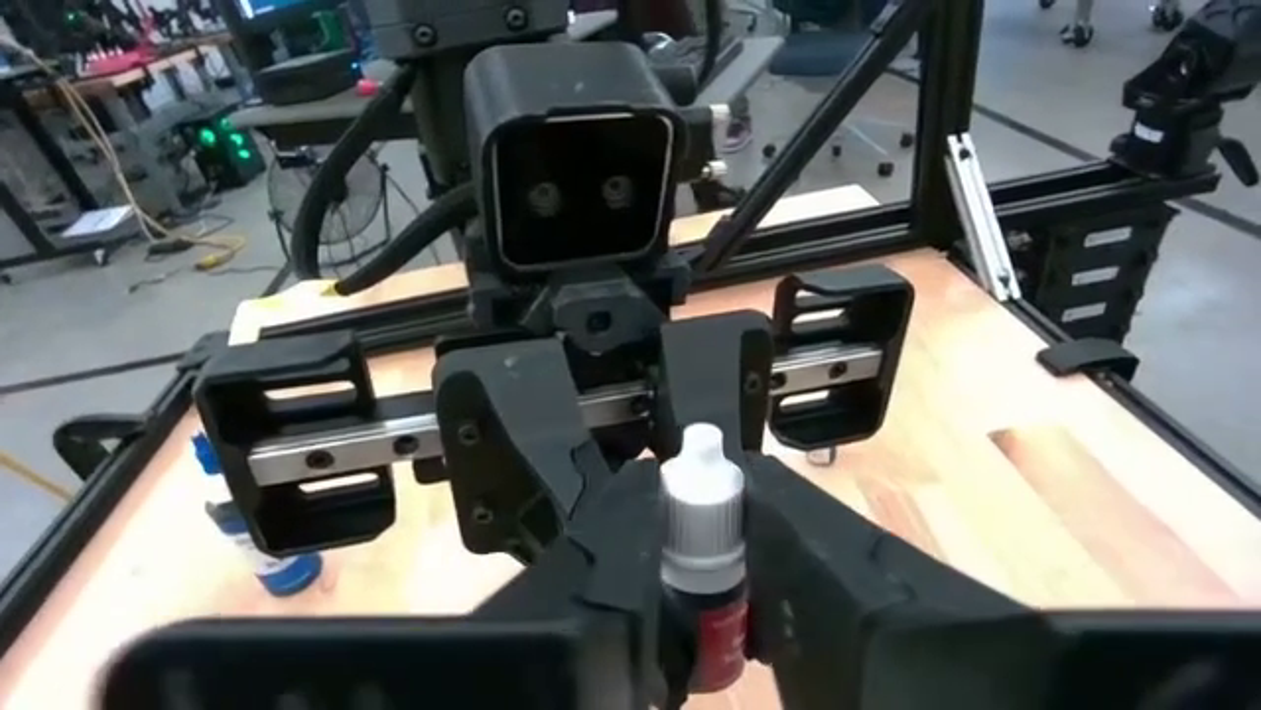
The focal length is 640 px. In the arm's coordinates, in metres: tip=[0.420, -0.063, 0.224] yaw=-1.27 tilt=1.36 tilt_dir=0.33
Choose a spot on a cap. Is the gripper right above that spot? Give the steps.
Cap: at (702, 480)
Going straight down, the gripper lands at: (694, 472)
Gap right in the picture ≈ 0.001 m
Gap up in the picture ≈ -0.009 m
Picture right, in the arm's axes = (cos(yaw), sin(yaw)) = (cos(-1.27), sin(-1.27)) = (0.296, -0.955)
Picture up, in the arm's axes = (-sin(yaw), cos(yaw)) = (0.955, 0.296)
Move = gap right * picture right + gap up * picture up = 0.001 * (0.296, -0.955) + (-0.009) * (0.955, 0.296) = (-0.008, -0.004) m
New position = tip + move = (0.420, -0.063) + (-0.008, -0.004) = (0.412, -0.067) m
Distance to move = sqrt((-0.008)^2 + (-0.004)^2) = 0.009 m
Lined up (within 0.02 m)? 0.009 < 0.02, so yes
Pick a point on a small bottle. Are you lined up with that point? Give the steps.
Small bottle: at (286, 574)
Going straight down, the gripper lands at: (694, 472)
Gap right in the picture ≈ -0.243 m
Gap up in the picture ≈ 0.163 m (measured in the arm's xy plane; from this camera angle, the point appears below the landing spot)
Picture right, in the arm's axes = (cos(yaw), sin(yaw)) = (cos(-1.27), sin(-1.27)) = (0.296, -0.955)
Picture up, in the arm's axes = (-sin(yaw), cos(yaw)) = (0.955, 0.296)
Move = gap right * picture right + gap up * picture up = -0.243 * (0.296, -0.955) + 0.163 * (0.955, 0.296) = (0.084, 0.280) m
New position = tip + move = (0.420, -0.063) + (0.084, 0.280) = (0.504, 0.217) m
Distance to move = sqrt(0.084^2 + 0.280^2) = 0.292 m
Lined up (within 0.02 m)? 0.292 >= 0.02, so no
